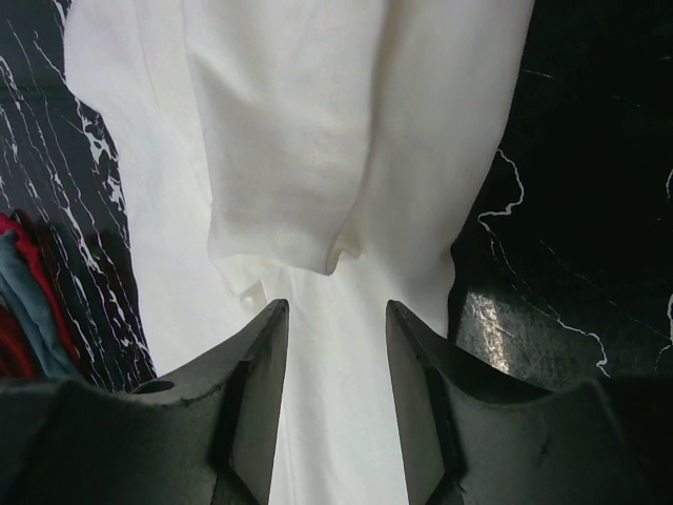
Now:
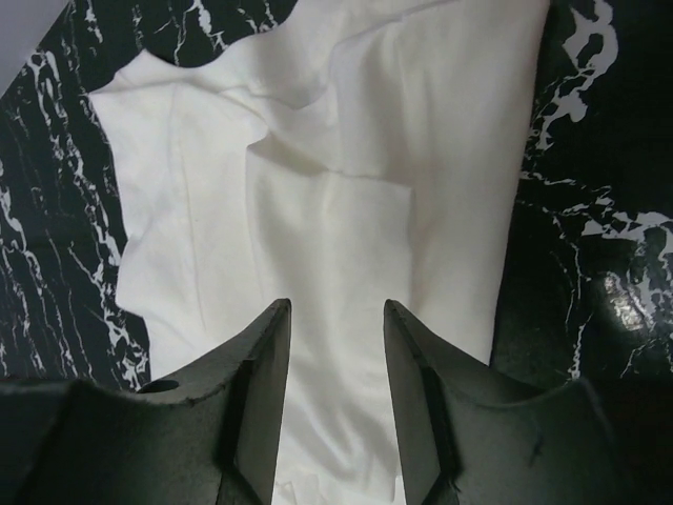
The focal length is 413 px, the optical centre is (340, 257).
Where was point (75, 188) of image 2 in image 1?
out of view
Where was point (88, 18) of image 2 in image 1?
out of view
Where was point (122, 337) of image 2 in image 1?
[103, 150]
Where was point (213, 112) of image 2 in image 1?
out of view
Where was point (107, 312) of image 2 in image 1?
[85, 121]
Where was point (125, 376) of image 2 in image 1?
[112, 197]
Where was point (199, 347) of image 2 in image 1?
[175, 142]
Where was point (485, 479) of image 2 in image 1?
on the gripper
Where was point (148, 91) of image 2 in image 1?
out of view
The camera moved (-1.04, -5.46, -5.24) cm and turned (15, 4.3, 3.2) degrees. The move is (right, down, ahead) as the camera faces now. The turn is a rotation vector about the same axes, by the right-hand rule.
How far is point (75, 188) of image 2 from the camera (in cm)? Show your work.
Match in image 1: out of view, so can't triangulate
Depth by eye ≈ 33.2 cm
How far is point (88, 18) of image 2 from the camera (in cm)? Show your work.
Match in image 1: out of view, so can't triangulate
Depth by eye ≈ 28.9 cm
